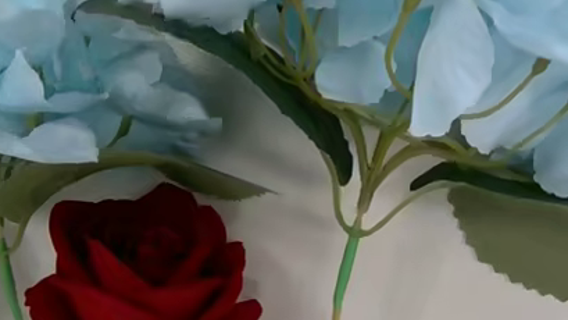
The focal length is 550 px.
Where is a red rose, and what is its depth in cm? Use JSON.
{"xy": [127, 301], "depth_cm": 19.5}
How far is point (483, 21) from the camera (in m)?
0.122
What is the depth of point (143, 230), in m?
0.223
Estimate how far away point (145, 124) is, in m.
0.198
